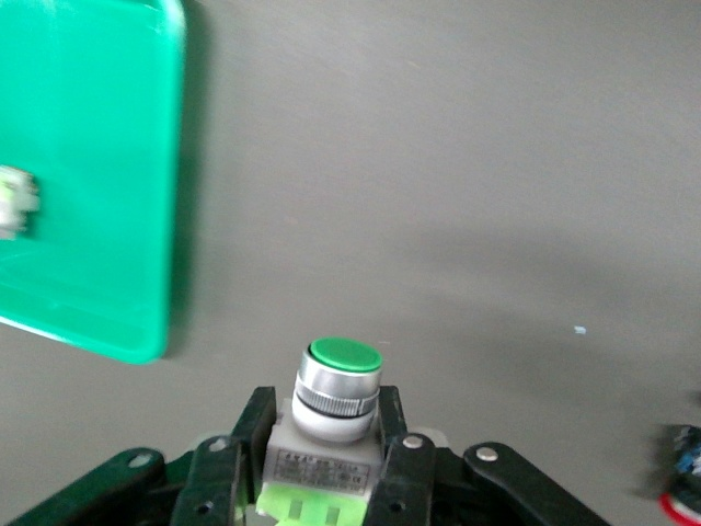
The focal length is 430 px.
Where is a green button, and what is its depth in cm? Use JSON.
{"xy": [340, 353], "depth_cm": 14.0}
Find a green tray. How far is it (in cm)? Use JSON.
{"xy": [91, 68], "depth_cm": 34.9}
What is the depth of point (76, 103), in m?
0.362
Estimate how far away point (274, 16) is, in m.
0.309
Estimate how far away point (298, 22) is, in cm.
30.7
